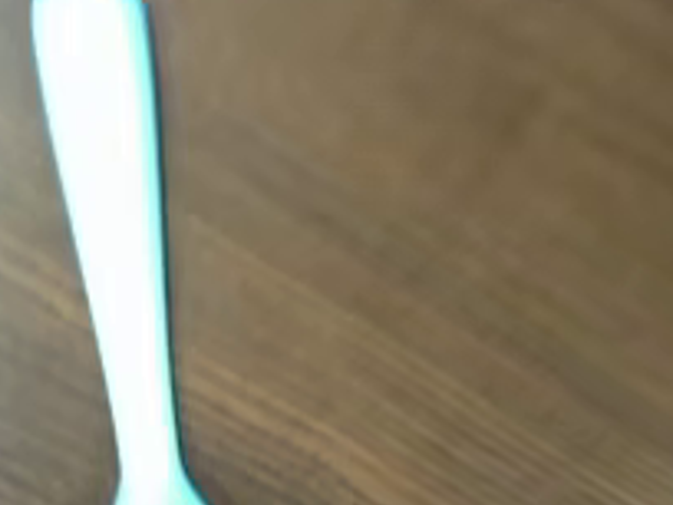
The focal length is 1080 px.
Measured from the camera, the spot at x=456, y=292 is 236 mm away.
The spot at x=21, y=67 sits 222 mm from the camera.
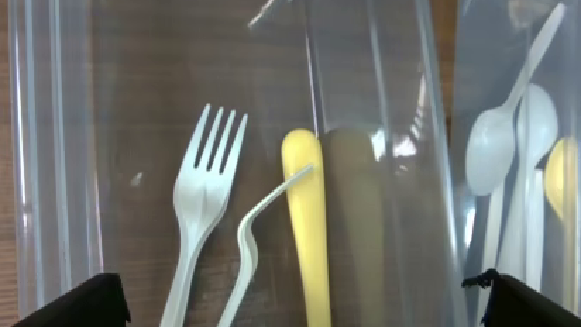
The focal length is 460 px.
Measured from the camera, the spot at x=270, y=141 is 243 mm away.
The spot at x=275, y=113 sits 245 mm from the camera.
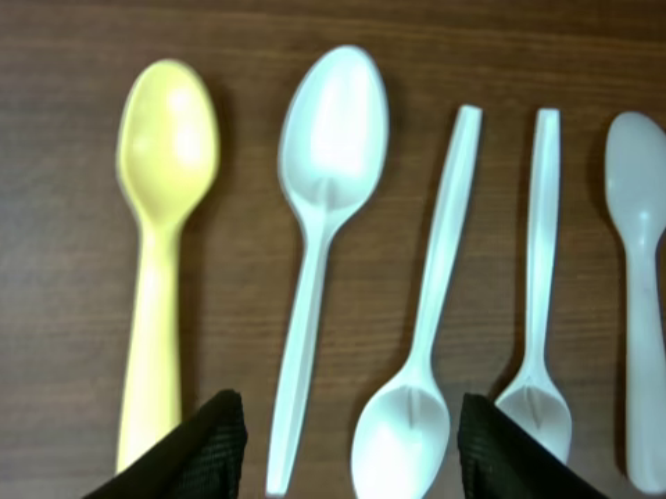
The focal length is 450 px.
Measured from the camera, the spot at x=414, y=243 is 177 mm away.
The spot at x=544, y=272 sits 179 mm from the camera.
